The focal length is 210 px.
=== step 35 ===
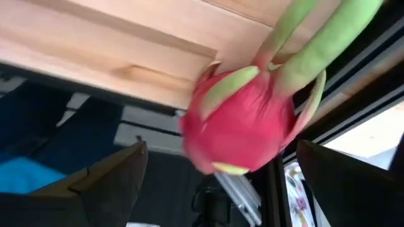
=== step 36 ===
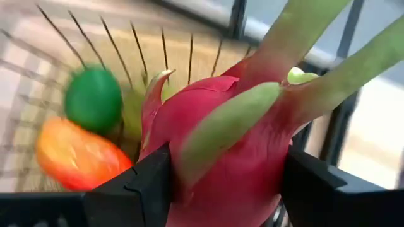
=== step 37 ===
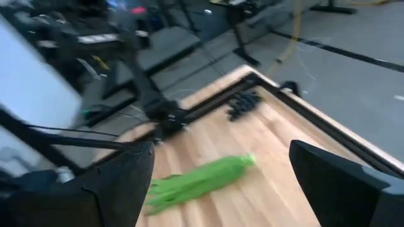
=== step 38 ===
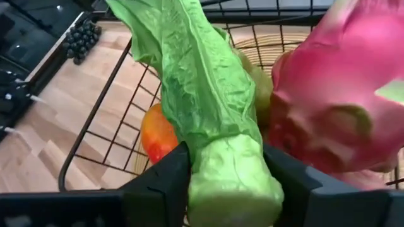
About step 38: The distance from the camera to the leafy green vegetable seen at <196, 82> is 96mm.
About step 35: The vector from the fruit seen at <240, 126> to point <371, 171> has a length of 94mm.
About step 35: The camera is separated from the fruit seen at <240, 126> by 156mm.
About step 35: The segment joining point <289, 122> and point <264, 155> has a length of 33mm.
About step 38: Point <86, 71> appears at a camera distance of 554mm.
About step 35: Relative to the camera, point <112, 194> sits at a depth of 73mm.
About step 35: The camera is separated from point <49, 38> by 185mm.
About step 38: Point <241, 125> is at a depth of 83mm.
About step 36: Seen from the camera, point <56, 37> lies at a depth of 322mm.
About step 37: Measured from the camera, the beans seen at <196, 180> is 511mm away.
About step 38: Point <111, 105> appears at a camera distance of 429mm.
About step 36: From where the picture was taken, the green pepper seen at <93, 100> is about 236mm away.
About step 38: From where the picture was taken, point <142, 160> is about 322mm away.
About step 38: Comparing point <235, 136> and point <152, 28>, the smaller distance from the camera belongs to point <235, 136>.
